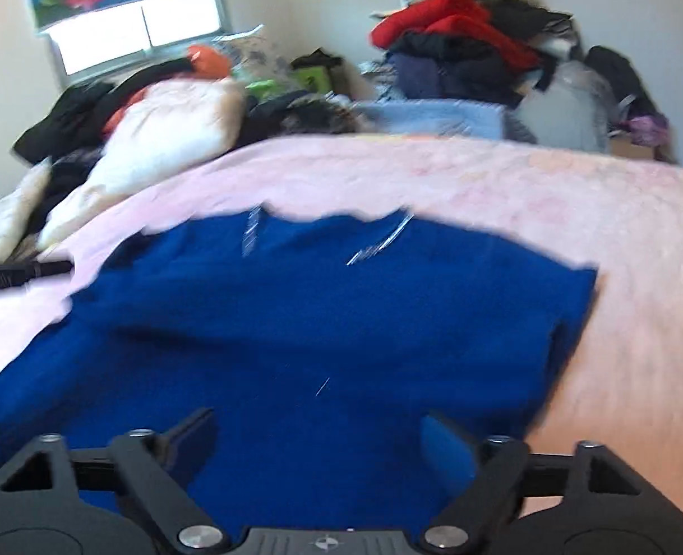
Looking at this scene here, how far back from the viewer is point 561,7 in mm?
1539

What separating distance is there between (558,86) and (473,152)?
1.292m

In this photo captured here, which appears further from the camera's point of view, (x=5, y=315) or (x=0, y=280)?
(x=5, y=315)

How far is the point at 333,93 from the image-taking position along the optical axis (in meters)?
2.389

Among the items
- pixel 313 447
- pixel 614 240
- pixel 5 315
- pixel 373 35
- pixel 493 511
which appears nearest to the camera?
pixel 493 511

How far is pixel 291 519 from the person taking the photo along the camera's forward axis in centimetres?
16.7

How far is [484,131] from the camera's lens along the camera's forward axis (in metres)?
0.748

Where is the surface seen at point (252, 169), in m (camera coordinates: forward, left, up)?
(0.601, 0.131, 0.163)

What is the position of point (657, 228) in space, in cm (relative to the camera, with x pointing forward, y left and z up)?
(31.3, -30.1, 5.5)

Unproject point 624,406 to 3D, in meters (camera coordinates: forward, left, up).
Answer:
(0.179, -0.153, -0.064)

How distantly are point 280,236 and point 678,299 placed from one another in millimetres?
352

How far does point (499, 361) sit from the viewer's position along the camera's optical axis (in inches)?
8.70

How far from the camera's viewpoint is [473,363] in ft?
0.739

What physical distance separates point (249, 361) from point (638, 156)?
6.256 ft

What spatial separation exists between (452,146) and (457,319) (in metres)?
0.385

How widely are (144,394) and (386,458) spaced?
0.170 m

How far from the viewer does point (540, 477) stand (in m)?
0.075

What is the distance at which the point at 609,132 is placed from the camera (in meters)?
1.450

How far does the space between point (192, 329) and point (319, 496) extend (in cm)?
17.3

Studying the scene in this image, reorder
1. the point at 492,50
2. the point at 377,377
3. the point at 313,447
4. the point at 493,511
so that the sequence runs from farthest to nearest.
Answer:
the point at 492,50 → the point at 377,377 → the point at 313,447 → the point at 493,511

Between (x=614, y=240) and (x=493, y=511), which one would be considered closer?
(x=493, y=511)

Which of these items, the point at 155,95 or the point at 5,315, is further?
the point at 155,95

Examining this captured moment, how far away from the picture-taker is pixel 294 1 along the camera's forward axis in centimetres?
245.0
